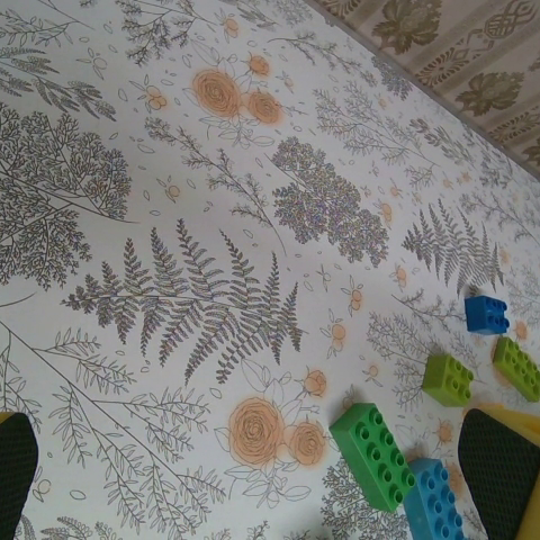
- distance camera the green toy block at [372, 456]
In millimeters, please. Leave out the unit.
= 288
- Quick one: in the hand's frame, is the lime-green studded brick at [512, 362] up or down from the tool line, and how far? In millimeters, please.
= down 187
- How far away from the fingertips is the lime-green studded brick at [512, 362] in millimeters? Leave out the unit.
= 414
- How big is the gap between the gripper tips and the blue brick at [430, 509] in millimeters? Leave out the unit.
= 280
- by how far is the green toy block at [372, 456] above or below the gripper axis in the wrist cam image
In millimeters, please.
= down 164
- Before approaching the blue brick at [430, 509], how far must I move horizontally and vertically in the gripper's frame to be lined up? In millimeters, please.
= right 132, down 209
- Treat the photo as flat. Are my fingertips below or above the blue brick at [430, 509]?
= above
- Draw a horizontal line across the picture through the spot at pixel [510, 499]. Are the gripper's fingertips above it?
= yes
